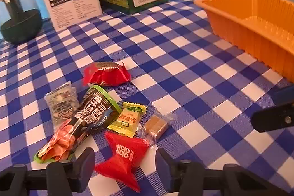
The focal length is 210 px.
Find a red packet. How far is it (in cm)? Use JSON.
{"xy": [107, 74], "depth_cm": 28.5}
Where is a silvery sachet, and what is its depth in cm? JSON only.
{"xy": [62, 106], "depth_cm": 26.0}
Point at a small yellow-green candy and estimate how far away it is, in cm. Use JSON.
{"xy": [129, 119], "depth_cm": 23.8}
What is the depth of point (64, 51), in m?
0.399
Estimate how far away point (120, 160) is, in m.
0.181
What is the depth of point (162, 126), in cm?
22.4
